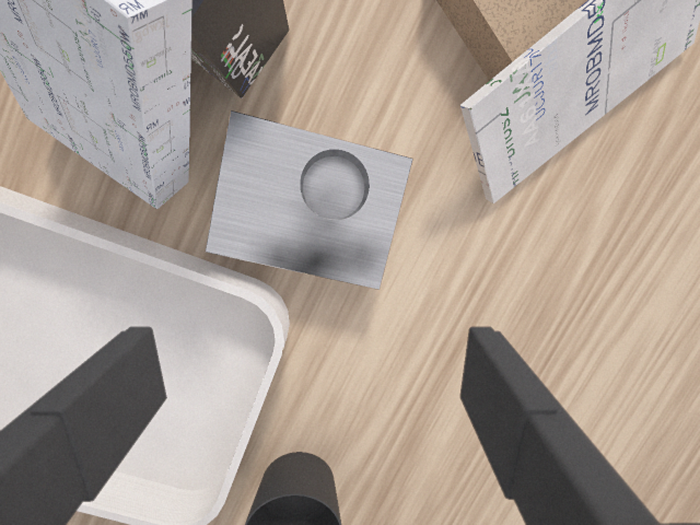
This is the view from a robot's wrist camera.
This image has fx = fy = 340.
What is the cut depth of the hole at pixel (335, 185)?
2.7cm.
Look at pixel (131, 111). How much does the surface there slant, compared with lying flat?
54°.
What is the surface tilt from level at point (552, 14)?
0°.
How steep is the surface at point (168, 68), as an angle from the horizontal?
90°.
